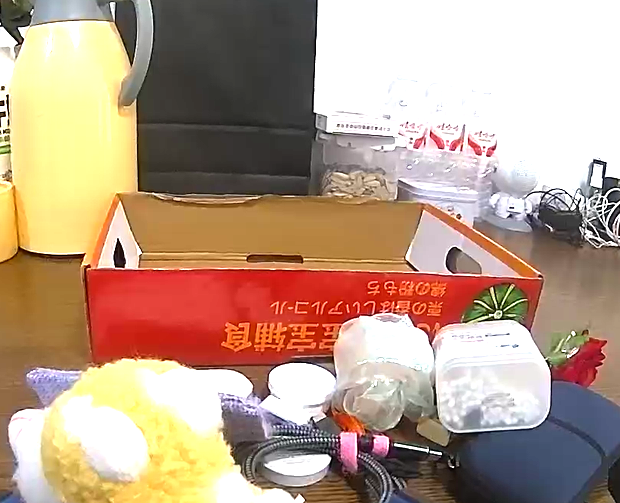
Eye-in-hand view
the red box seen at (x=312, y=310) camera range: 37cm.
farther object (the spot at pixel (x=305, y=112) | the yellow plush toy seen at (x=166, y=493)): The spot at pixel (x=305, y=112).
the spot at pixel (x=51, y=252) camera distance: 55cm.
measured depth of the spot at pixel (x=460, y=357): 29cm.
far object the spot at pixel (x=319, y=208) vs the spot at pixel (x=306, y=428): The spot at pixel (x=319, y=208).
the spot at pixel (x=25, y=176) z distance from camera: 54cm.
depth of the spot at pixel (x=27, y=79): 51cm.
